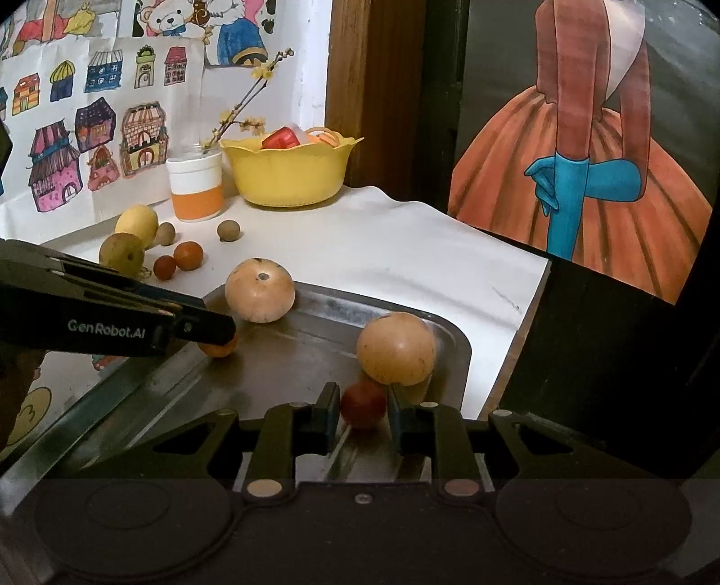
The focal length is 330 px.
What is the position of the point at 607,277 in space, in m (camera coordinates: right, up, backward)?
(0.532, 0.072, -0.591)

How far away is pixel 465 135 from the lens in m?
0.630

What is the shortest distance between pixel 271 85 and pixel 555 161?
0.566m

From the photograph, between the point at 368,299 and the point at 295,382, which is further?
the point at 368,299

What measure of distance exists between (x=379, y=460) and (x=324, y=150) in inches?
15.10

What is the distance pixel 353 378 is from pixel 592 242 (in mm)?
642

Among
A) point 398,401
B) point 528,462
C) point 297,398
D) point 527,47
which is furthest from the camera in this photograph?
point 527,47

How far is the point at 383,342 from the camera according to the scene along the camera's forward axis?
0.624 feet

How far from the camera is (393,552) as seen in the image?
41 mm

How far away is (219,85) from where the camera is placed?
0.412 m

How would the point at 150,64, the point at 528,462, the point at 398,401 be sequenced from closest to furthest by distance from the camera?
1. the point at 528,462
2. the point at 398,401
3. the point at 150,64

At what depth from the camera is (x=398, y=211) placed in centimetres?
49.0

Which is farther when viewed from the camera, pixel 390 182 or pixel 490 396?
pixel 390 182

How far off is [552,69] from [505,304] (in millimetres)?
547

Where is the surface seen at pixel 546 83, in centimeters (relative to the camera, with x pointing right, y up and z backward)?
(36.0, 44.8, -47.8)

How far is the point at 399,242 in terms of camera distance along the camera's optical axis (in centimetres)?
39.6

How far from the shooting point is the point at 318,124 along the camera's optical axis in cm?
57.0

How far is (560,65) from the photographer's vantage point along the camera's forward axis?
1.443ft

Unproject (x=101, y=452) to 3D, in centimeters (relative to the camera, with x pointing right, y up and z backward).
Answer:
(-14.9, -8.0, -13.5)

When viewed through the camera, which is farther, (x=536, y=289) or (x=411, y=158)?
(x=411, y=158)

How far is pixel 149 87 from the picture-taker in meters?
0.319

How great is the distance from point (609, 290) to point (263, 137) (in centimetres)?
77.0

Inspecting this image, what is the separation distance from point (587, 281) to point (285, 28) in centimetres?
80.2
